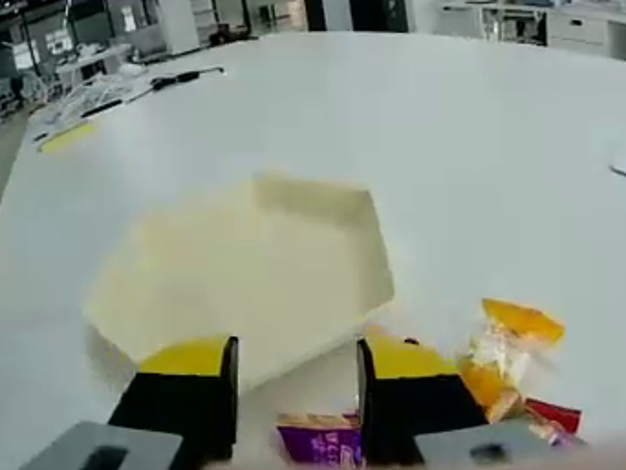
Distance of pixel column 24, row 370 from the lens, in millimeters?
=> Approximately 209 millimeters
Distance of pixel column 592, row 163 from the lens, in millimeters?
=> Approximately 318 millimeters
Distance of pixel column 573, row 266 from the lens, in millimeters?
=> Approximately 223 millimeters
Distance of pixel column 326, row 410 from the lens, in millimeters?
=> Approximately 181 millimeters
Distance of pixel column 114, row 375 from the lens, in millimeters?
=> Approximately 209 millimeters
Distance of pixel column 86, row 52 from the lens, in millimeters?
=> Approximately 4558 millimeters
